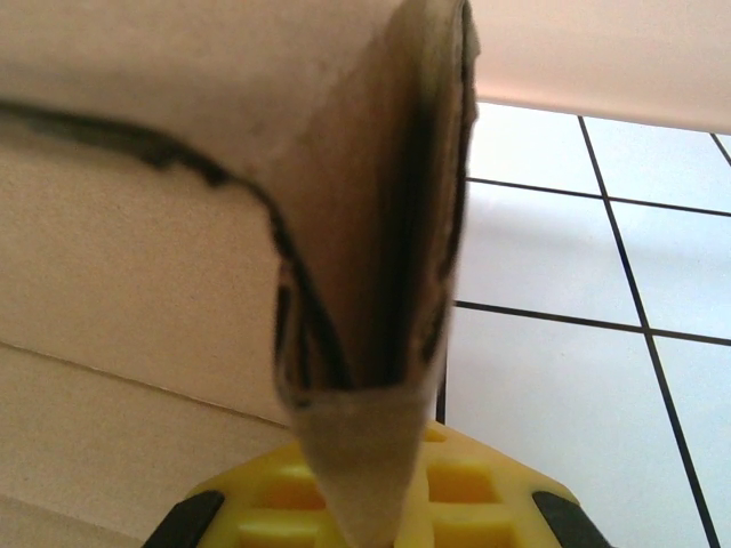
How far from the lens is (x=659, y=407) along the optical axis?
0.636ft

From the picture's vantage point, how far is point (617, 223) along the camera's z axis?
0.268 meters

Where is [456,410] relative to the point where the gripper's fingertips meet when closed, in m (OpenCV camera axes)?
(0.036, 0.020, 0.095)

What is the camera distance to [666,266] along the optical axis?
0.248 m

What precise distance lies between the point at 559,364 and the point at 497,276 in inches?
2.14

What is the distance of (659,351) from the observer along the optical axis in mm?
212

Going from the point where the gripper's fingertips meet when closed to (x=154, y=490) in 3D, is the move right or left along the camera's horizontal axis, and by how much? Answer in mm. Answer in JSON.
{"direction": "left", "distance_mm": 74}

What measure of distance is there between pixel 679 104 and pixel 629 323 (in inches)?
9.64

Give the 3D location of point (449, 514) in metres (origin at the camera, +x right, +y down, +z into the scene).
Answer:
(0.011, 0.031, 0.058)

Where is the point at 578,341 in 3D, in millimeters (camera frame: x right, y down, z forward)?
(101, 30, 213)

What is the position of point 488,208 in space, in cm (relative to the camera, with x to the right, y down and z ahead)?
(7.4, -4.2, 27.0)

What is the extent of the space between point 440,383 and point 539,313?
67 mm

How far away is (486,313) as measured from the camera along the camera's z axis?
0.723 feet

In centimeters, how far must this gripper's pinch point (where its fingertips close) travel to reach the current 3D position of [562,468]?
11.8

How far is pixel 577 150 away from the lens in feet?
1.032

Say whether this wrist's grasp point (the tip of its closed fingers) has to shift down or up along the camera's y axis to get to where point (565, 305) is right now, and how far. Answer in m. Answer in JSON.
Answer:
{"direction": "up", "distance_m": 0.021}

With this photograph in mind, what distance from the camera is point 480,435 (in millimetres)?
182

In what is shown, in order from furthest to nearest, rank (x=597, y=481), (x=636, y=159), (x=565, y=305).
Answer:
(x=636, y=159) > (x=565, y=305) > (x=597, y=481)

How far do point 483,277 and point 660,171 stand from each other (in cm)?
17.1

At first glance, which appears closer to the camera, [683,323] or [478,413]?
[478,413]

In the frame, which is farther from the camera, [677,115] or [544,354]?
[677,115]

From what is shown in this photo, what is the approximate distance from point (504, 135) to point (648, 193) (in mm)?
101

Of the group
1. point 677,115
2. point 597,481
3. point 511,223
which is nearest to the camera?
point 597,481

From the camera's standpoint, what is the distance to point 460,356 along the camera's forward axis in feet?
0.669

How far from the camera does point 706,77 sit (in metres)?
0.346

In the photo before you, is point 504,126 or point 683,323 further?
point 504,126

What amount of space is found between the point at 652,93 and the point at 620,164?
10.3 centimetres
